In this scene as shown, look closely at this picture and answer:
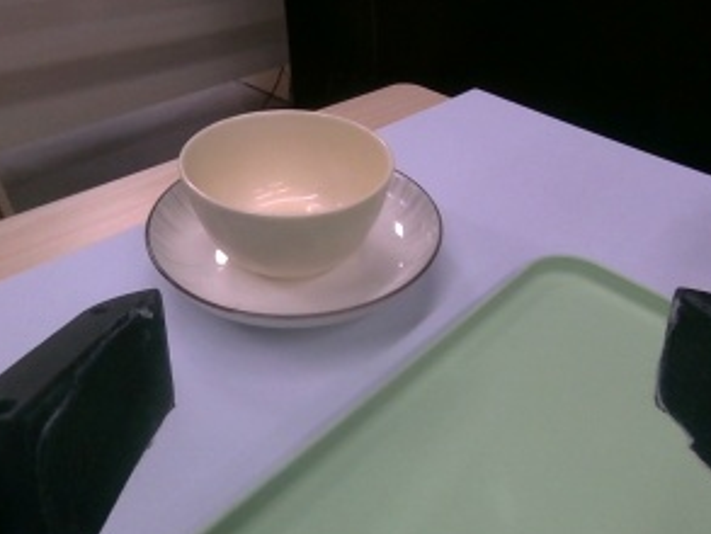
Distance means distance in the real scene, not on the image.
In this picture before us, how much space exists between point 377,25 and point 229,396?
1050mm

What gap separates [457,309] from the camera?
31.6 centimetres

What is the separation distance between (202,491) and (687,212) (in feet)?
1.32

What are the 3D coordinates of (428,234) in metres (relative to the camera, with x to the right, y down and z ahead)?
(0.045, -0.020, 0.328)

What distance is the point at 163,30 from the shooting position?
1347 mm

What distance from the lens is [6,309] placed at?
29.7 cm

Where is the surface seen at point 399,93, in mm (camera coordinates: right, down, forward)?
(50, -199, 606)

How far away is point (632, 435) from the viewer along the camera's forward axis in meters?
0.25

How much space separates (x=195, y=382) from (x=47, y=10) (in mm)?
1264

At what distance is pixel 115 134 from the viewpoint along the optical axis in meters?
1.63

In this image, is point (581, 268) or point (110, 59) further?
point (110, 59)

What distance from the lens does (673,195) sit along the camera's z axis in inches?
16.83

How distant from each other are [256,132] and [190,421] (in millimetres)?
183

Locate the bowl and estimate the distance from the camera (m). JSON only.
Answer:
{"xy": [282, 190], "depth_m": 0.372}

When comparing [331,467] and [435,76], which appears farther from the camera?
[435,76]

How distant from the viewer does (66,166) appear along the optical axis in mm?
1529

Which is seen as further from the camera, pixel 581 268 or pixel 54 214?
pixel 54 214

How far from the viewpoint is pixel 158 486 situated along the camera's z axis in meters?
0.22
